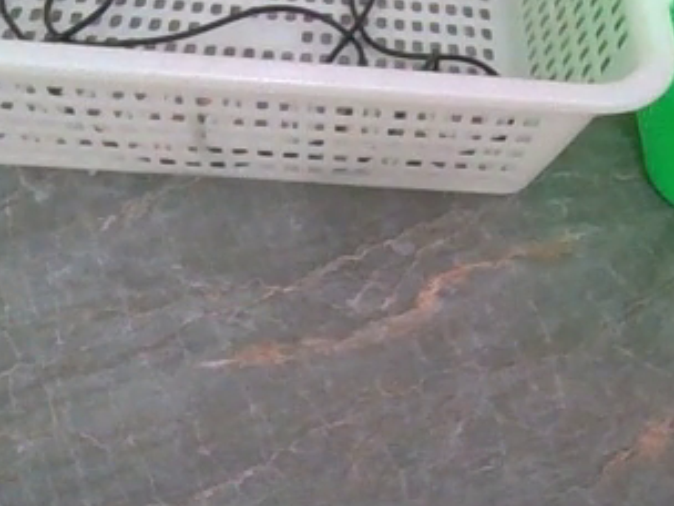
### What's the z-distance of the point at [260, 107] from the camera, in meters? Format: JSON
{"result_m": 0.332}

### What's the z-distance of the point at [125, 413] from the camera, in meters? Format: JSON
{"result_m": 0.346}

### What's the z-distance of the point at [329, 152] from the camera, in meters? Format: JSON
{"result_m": 0.369}

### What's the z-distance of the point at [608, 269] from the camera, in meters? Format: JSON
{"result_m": 0.393}

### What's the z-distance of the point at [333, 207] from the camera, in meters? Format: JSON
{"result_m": 0.406}

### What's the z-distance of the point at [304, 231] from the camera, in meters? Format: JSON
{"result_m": 0.398}

